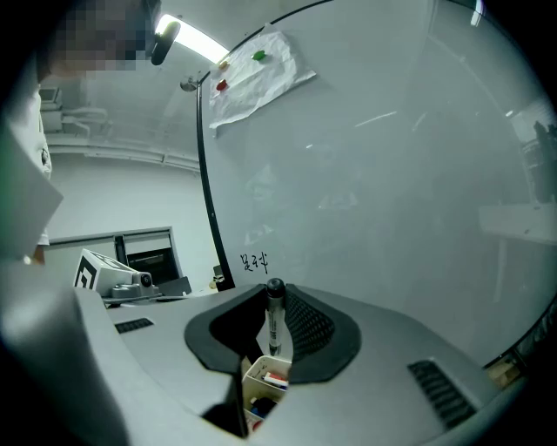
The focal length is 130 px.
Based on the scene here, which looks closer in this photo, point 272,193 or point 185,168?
point 272,193

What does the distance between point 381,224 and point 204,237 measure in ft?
8.085

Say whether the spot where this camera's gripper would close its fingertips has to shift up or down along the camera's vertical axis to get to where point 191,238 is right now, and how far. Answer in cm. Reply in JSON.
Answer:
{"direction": "down", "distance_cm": 23.1}

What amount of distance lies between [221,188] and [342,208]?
183 millimetres

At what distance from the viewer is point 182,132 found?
1.864 metres

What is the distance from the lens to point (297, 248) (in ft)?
0.488

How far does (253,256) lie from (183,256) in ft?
7.119

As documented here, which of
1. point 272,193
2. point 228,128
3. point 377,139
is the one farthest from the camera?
point 228,128

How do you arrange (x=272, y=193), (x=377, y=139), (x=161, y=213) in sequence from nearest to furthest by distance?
(x=377, y=139) → (x=272, y=193) → (x=161, y=213)

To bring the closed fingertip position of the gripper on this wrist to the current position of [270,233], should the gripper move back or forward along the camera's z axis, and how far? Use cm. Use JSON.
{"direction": "forward", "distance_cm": 5.8}

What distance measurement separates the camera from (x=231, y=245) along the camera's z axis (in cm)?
20.0

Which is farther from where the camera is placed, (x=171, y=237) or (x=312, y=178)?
(x=171, y=237)

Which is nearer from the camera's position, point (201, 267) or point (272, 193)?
point (272, 193)

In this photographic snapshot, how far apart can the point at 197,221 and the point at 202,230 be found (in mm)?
172

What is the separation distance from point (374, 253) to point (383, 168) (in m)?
0.083

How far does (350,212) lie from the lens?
0.120 m

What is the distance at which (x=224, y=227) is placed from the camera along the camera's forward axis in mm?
206

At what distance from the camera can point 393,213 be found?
10.0 cm

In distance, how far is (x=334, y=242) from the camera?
0.421 ft

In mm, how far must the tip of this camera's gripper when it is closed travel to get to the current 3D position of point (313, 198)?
94

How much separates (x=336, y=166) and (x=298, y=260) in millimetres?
110

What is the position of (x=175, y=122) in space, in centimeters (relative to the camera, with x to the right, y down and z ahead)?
(-180.9, -173.3, 161.7)

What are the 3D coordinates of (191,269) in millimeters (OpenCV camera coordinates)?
(-1362, 757, 1758)

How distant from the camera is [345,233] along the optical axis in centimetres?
12.3

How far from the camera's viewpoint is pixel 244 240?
18.6 cm

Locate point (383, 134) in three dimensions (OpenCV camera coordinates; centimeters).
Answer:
(10.5, -8.6, 9.6)

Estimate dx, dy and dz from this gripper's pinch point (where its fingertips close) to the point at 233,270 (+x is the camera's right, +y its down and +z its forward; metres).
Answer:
(-0.067, 0.029, 0.096)
